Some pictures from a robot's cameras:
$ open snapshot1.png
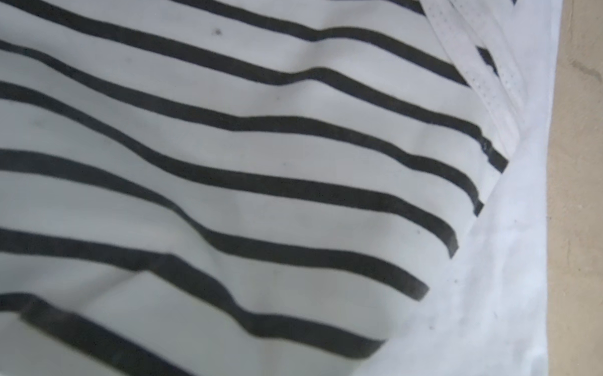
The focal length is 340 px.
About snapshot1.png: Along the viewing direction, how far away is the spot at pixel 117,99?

11.9cm.

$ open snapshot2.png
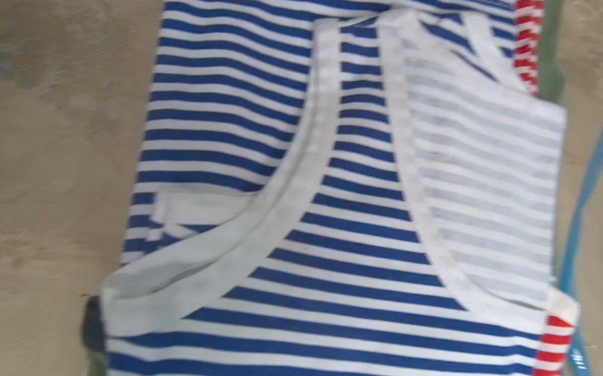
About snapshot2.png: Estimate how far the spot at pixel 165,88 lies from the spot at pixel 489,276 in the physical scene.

19.3cm.

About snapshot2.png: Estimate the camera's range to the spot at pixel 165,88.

18.7cm.

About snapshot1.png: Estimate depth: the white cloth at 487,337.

12.3cm.

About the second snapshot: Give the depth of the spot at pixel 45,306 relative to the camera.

19.0cm.

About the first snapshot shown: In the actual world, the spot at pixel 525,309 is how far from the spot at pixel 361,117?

10.1cm.

